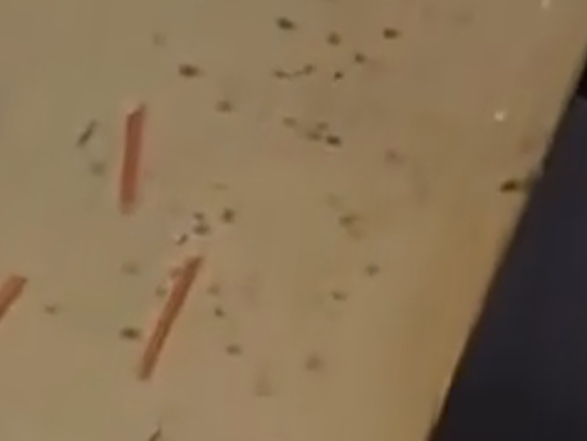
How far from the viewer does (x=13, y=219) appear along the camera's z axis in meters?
0.356

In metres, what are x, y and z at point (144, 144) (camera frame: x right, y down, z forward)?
(-0.035, -0.018, 0.371)

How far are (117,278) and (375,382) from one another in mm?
63

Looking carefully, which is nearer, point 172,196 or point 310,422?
point 310,422

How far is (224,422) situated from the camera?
329 mm

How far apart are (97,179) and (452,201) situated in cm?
8.3

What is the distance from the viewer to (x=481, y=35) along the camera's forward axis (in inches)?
15.15

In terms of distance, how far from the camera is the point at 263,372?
0.336 meters

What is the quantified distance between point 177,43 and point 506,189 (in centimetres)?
8.9

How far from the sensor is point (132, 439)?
0.327 meters

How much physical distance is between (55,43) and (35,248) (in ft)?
0.198

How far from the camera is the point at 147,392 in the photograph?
333 millimetres

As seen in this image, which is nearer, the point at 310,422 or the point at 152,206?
the point at 310,422

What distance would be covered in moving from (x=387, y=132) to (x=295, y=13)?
0.044 m

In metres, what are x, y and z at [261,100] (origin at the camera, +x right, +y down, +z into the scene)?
(-0.008, -0.029, 0.378)

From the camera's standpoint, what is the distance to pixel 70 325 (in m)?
0.343

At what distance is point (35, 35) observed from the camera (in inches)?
15.25

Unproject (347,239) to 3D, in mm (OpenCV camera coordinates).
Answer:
(12, 4, 355)

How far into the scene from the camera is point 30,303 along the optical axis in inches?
13.59

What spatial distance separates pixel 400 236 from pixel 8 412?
96 millimetres
